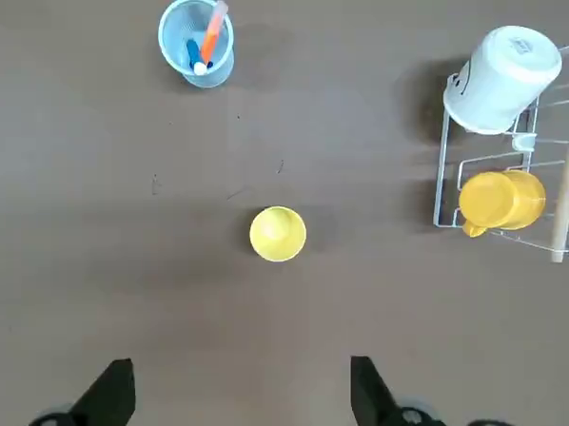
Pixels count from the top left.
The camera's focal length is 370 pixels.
Break down the path from the hand to the yellow IKEA cup seen at (506, 200) into its three gripper-frame parts.
Right by 28.0 centimeters, up by 5.8 centimeters, forward by 26.8 centimeters

